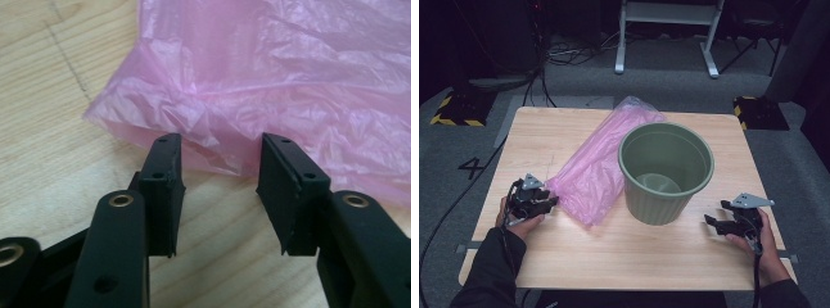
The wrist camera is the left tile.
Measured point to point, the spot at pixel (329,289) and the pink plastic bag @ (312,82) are 9.1 cm apart.
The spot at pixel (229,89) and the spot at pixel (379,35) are 9.7 cm apart.
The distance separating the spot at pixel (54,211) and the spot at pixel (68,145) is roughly 2.9 cm.
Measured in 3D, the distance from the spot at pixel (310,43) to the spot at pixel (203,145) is 8.6 cm.
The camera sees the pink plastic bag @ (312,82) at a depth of 12.8 cm.
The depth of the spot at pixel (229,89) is 12.4 cm.
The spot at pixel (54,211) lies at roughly 10.6 cm from the camera.
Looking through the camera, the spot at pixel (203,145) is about 10.6 cm away.
